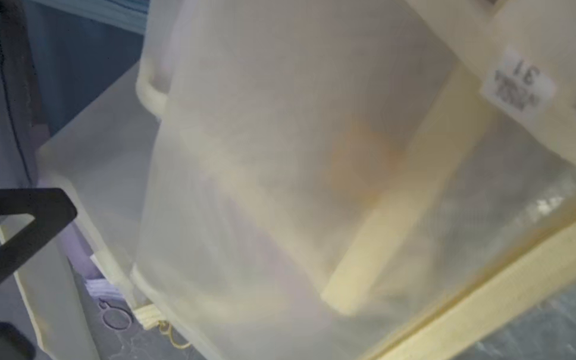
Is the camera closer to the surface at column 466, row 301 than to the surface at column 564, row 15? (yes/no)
No

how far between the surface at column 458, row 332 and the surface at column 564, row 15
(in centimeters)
About 7.9 cm

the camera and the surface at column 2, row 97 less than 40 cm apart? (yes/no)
Yes

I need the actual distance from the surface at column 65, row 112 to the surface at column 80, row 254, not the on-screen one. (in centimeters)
About 12.2 cm

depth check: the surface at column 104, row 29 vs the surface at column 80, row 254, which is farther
The surface at column 80, row 254

